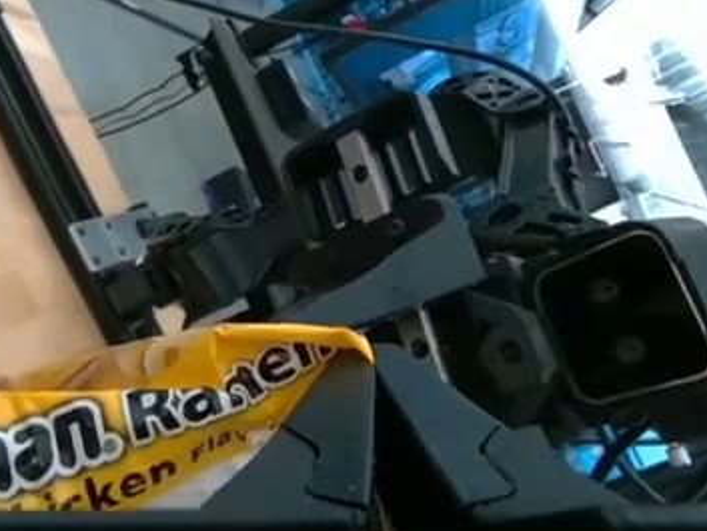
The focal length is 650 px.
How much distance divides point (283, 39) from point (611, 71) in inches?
157.28

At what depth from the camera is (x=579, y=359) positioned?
0.207 metres

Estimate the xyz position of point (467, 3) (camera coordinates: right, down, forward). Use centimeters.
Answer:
(15.8, -36.7, 91.4)

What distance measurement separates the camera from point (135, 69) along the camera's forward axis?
10.521 feet

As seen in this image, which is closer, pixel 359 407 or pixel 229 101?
pixel 359 407

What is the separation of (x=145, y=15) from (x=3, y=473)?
158.36 inches

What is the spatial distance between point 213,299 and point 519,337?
452 mm

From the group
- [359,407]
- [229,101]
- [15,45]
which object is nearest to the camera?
[359,407]

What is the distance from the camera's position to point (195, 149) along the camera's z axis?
3.521m

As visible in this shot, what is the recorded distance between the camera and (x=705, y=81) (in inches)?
154.46

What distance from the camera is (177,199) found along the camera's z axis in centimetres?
303.7

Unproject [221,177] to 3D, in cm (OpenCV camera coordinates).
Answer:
(-72.3, -47.8, 347.7)

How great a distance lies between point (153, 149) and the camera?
9.926 ft

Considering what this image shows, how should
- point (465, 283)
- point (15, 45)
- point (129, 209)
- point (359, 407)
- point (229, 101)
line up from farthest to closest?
point (229, 101)
point (129, 209)
point (15, 45)
point (465, 283)
point (359, 407)

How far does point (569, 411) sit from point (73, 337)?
475mm

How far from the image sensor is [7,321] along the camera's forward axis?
19.29 inches

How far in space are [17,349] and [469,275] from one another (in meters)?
0.427

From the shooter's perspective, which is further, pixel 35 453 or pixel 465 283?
pixel 465 283

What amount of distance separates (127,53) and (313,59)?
252.5cm

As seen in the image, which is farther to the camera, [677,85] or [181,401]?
[677,85]

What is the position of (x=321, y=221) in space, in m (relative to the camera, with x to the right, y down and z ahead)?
(-0.013, -0.017, 0.246)

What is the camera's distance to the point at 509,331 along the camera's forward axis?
198 mm

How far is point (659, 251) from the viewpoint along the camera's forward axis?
19.2 cm
